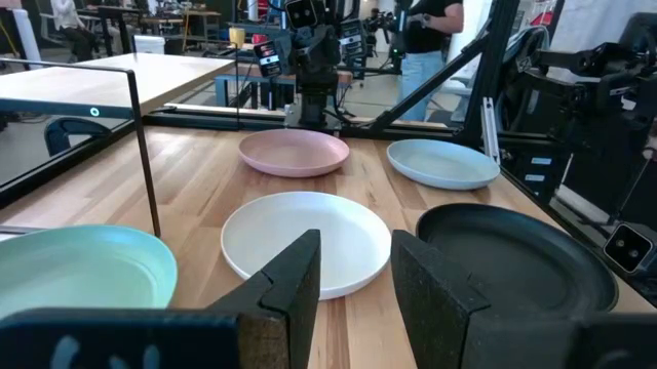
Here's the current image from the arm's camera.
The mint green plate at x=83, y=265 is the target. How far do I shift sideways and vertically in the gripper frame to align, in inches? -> Left by 9.9 inches, down by 4.9 inches
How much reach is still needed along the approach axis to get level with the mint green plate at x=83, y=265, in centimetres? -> 17.7 centimetres
